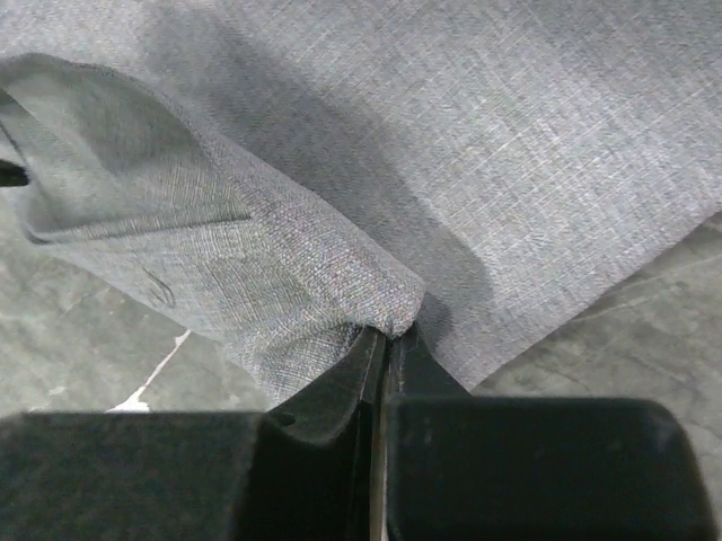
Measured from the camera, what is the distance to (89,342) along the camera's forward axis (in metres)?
0.230

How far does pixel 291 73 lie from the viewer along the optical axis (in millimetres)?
165

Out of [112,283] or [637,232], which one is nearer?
[637,232]

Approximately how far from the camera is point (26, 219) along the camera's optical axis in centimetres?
22.3

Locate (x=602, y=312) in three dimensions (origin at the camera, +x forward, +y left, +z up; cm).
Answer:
(13.9, -7.2, -1.3)

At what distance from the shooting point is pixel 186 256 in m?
0.176

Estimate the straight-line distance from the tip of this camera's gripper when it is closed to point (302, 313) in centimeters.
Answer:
3.3

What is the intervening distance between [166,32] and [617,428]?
0.212m

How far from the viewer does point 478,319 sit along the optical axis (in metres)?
0.146

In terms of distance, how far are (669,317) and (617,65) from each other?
7.2cm

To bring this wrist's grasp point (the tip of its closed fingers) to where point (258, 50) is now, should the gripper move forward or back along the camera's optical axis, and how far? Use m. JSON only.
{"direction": "forward", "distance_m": 0.021}

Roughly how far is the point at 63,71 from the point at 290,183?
0.339 feet

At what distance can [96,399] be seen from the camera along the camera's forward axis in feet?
0.762

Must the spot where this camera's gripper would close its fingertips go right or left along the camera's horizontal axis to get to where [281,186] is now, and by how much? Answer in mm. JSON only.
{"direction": "left", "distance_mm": 35}

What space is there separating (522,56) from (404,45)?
0.121 ft

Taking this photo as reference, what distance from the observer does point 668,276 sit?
0.130 metres

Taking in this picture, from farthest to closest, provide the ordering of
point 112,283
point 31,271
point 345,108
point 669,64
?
point 31,271 > point 112,283 > point 345,108 > point 669,64

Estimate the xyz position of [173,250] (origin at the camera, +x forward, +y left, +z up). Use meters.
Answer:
(0.179, 0.065, 0.007)

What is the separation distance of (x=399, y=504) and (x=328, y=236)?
117 mm

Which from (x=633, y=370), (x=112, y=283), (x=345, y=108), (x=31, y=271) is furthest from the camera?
(x=31, y=271)

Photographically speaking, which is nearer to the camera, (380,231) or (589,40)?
(589,40)

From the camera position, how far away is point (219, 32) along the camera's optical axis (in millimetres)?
180

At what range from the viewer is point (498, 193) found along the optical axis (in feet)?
0.462

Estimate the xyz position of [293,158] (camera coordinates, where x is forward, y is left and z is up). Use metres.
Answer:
(0.169, 0.022, 0.038)

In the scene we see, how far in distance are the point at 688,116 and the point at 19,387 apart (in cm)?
29.8

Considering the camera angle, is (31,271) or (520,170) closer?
(520,170)

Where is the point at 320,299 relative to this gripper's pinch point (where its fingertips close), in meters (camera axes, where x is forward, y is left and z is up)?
(0.004, 0.023, 0.009)
